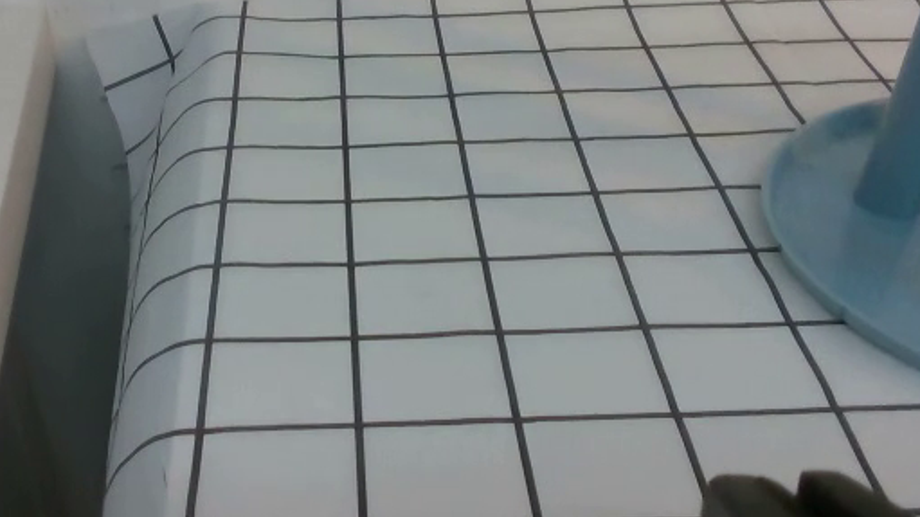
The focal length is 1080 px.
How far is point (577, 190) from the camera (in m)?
0.436
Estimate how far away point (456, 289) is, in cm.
38.8
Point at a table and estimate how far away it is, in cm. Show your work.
Pixel: (382, 355)
Opposite edges: (126, 335), (854, 335)
Size in the image = 854 − 126 = 728 px
Physical size ≈ 25.1 cm
Distance from the camera = focal length × physical size / size in the image = 1080 × 25.1 / 728 = 37.2 cm
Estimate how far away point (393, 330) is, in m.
0.371
